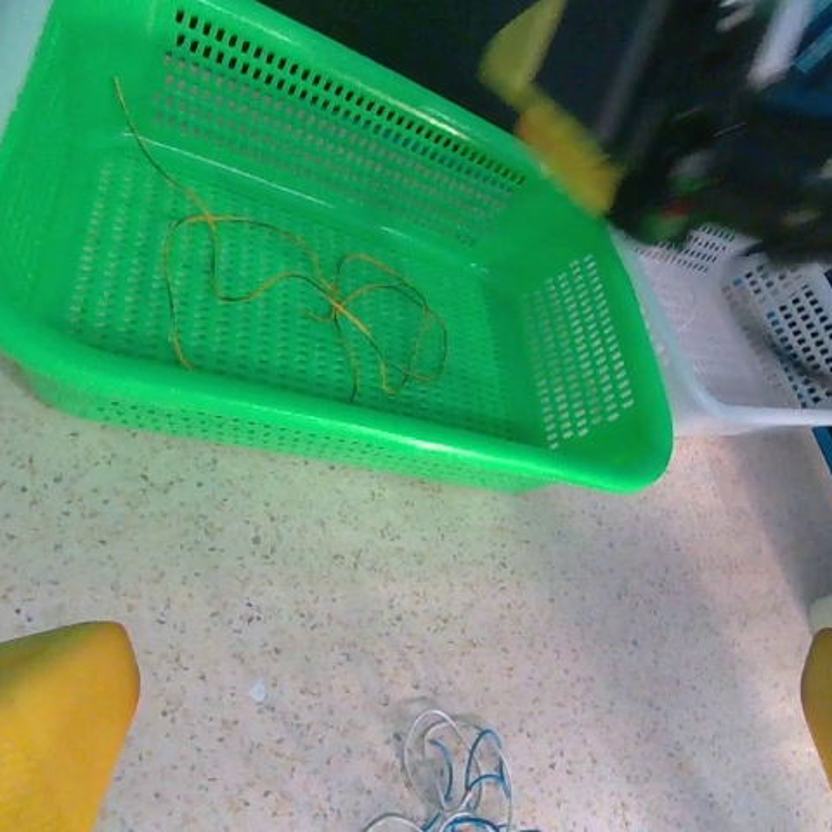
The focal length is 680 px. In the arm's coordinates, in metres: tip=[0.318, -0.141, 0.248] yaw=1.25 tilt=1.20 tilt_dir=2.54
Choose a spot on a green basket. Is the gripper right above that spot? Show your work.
Green basket: pixel (297, 137)
Where the gripper would land: (106, 808)
Offset right in the picture ≈ -0.009 m, after correcting for the viewing angle (in raw pixels, the point is right of the landing spot)
Offset up in the picture ≈ 0.368 m
Picture right, in the arm's axes = (cos(yaw), sin(yaw)) = (cos(1.25), sin(1.25)) = (0.315, 0.949)
Picture up, in the arm's axes = (-sin(yaw), cos(yaw)) = (-0.949, 0.315)
Move = offset right * picture right + offset up * picture up = -0.009 * (0.315, 0.949) + 0.368 * (-0.949, 0.315) = (-0.352, 0.107) m
Goal = tip + move = (0.318, -0.141) + (-0.352, 0.107) = (-0.034, -0.034) m
Length of the move = sqrt((-0.352)^2 + 0.107^2) = 0.368 m
Lined up (within 0.02 m)? 0.368 >= 0.02, so no
